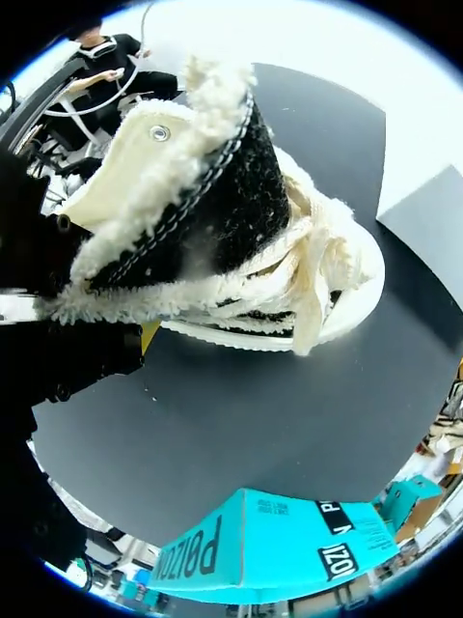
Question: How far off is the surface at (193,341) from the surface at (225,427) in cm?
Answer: My estimate is 10.0 cm.

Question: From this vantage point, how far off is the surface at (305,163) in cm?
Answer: Maybe 19.4 cm.

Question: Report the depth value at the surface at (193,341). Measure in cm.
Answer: About 19.7 cm from the camera.

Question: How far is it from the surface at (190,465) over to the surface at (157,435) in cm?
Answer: Roughly 5.7 cm.

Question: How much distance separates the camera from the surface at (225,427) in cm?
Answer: I'd estimate 19.4 cm.

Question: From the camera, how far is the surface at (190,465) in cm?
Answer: 19.4 cm.

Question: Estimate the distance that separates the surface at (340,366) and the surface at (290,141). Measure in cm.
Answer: It's about 28.7 cm.

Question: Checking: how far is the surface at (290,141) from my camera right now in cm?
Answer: 19.5 cm or so.

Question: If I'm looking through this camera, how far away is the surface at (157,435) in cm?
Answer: I'd estimate 19.6 cm.

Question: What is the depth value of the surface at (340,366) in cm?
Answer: That's 19.0 cm.

